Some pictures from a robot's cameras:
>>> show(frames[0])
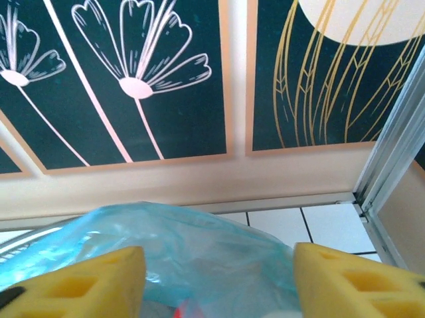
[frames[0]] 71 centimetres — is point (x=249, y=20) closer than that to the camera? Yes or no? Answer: Yes
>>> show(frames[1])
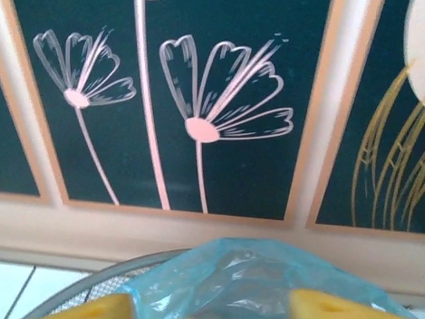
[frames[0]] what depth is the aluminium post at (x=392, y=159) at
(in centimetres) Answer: 42.3
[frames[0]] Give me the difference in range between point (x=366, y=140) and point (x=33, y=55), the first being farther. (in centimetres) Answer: 12.4
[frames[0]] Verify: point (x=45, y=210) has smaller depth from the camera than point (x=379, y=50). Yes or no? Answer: No
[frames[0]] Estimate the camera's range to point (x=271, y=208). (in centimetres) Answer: 49.6
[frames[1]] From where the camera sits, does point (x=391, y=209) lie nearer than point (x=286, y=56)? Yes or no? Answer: No
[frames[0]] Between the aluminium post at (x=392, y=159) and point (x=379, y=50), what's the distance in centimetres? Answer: 18.7
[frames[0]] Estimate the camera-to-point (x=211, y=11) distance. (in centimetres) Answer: 28.5
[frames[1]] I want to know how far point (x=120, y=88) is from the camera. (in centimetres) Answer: 39.8
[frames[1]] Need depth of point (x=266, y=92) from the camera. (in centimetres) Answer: 38.4
